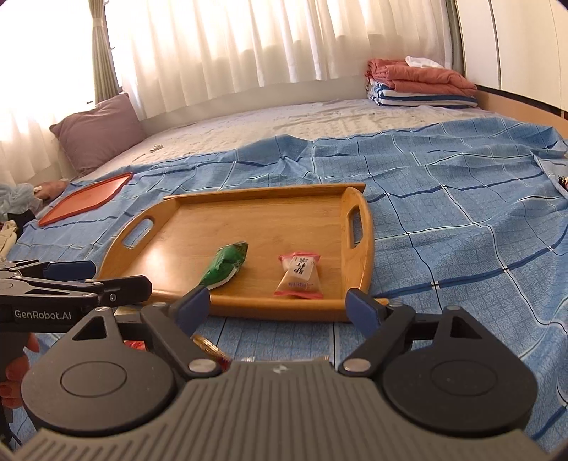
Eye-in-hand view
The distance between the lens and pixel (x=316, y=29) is 118.6 centimeters.
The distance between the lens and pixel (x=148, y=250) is 36.9 centimeters.
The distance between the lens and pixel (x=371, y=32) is 120.6 centimeters.
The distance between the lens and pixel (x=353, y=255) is 27.2 centimeters.
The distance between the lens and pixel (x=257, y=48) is 130.4 centimeters.
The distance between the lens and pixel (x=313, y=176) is 48.2 centimeters.
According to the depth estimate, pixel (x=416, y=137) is 60.1 centimeters from the camera.
